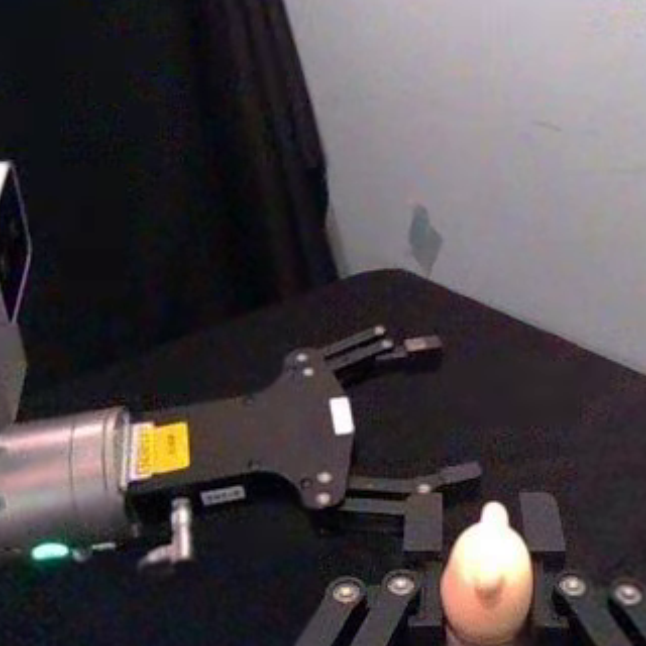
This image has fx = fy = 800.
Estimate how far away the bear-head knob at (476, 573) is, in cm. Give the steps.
True span ≈ 1.5 cm
Edge pixels: (445, 567), (534, 585)
Span in pixels = √((534 - 445)² + (585 - 567)²) = 91 px
Distance from the camera = focal length × true span / span in pixels = 800 × 1.5 / 91 = 13.2 cm
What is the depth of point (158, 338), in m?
0.960
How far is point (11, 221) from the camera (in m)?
0.254
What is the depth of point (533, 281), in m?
0.692
